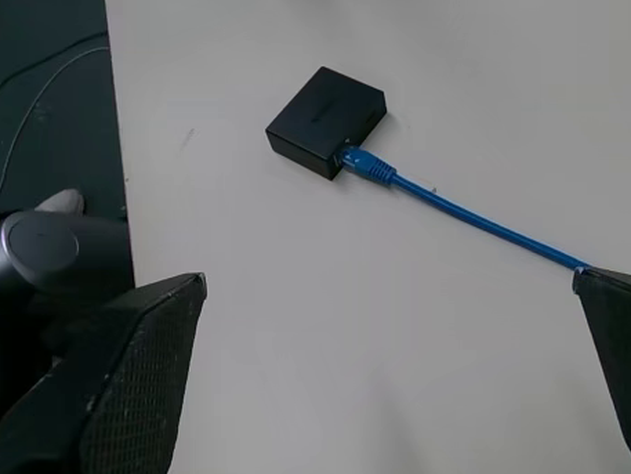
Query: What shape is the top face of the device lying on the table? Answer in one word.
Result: Rectangular
Query: Is the surface at (384, 420) more remote from the camera than the surface at (381, 137)? Yes or no?
Result: no
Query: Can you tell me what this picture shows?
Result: A small black box with a blue network cable plugged into it sits on a white tabletop, with dark gripper fingers reaching in from the edges.
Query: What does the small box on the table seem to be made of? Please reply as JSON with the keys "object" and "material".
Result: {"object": "small box", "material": "plastic"}
Query: depth of the surface at (402, 105)
In cm, please.
Result: 29.8 cm
Query: Could you estimate how far the plug at (363, 166) is from the camera? In cm, please.
Result: 27.2 cm
Query: How far off is the surface at (137, 214) from the plug at (363, 166)? In cm, please.
Result: 13.0 cm
